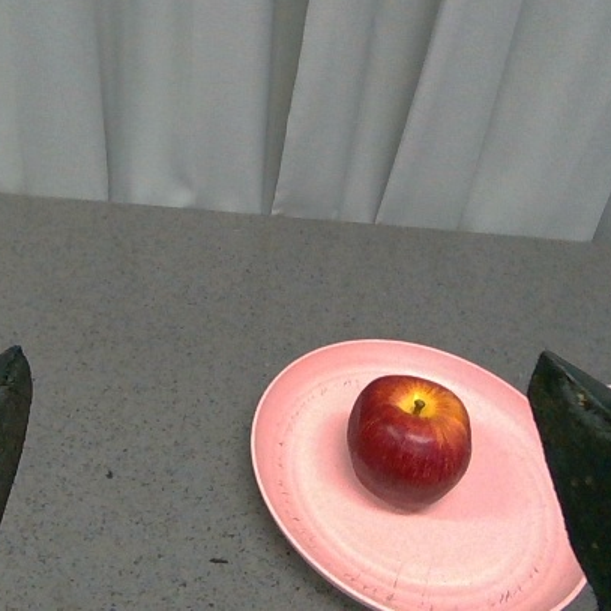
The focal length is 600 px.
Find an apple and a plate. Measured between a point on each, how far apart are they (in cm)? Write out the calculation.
Apple: at (409, 424), depth: about 36.4 cm
Plate: at (488, 547), depth: about 37.3 cm
Offset across the image: about 9.7 cm
Depth offset = 37.3 - 36.4 = 0.9 cm
Distance = sqrt(offset across the image^2 + depth offset^2) = sqrt(9.7^2 + 0.9^2) = 9.7 cm
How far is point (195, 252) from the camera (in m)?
0.649
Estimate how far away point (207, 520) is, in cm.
38.6
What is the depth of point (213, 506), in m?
0.394
